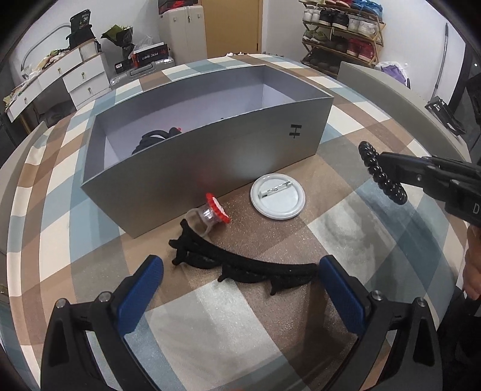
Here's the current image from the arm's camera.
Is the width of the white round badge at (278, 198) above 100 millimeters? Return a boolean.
False
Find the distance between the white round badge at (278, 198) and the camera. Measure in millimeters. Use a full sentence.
Seen from the camera, the white round badge at (278, 198) lies at a depth of 137 millimeters.
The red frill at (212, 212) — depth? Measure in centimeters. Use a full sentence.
In this image, the depth of the red frill at (212, 212) is roughly 11.5 centimeters.
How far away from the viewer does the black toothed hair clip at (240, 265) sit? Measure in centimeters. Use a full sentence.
Seen from the camera, the black toothed hair clip at (240, 265) lies at a depth of 10.1 centimeters.
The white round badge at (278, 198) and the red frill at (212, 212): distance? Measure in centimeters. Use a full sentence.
The straight-line distance between the white round badge at (278, 198) and the red frill at (212, 212) is 5.2 centimeters.
